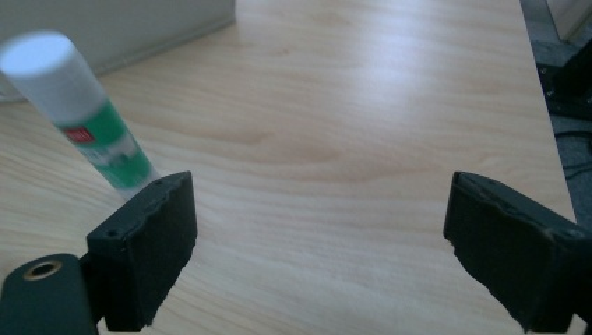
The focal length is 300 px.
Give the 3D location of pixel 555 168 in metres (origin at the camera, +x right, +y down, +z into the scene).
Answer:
(0.176, 0.001, 0.204)

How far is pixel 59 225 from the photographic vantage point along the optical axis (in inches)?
6.92

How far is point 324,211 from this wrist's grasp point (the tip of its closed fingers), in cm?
7.4

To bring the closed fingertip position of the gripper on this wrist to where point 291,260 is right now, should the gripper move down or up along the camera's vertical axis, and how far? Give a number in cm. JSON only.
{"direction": "down", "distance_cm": 4.5}

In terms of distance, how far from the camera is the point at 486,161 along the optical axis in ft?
0.677

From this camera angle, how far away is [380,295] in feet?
0.515

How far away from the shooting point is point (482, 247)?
78 mm

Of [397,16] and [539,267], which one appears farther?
[397,16]

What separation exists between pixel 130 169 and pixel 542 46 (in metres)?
1.772

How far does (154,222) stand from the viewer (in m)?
0.072

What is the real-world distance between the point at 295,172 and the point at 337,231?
0.047 meters

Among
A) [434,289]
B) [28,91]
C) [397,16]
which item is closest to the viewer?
[28,91]

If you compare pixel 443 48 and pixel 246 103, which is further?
pixel 443 48

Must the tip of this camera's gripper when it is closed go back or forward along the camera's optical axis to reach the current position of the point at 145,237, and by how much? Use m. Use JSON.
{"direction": "back", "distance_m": 0.044}

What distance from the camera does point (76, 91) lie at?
0.386 feet

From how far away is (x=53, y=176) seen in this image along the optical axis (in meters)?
0.194

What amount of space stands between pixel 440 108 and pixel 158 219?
0.735ft

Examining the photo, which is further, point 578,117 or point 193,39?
point 578,117

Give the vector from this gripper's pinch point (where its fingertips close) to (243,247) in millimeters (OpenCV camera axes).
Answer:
(-38, 39, 58)

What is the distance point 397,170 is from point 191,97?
0.534 ft

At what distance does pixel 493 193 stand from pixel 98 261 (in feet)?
0.310

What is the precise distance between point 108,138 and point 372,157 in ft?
0.506

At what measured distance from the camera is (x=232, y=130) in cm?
21.8

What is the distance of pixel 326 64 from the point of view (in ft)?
0.857

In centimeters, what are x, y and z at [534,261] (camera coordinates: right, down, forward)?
(5.1, 2.0, 6.5)

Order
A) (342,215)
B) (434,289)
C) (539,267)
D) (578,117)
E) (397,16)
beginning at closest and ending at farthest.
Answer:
(539,267)
(434,289)
(342,215)
(397,16)
(578,117)

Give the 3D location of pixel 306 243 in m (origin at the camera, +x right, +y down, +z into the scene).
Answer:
(0.006, 0.043, 0.172)
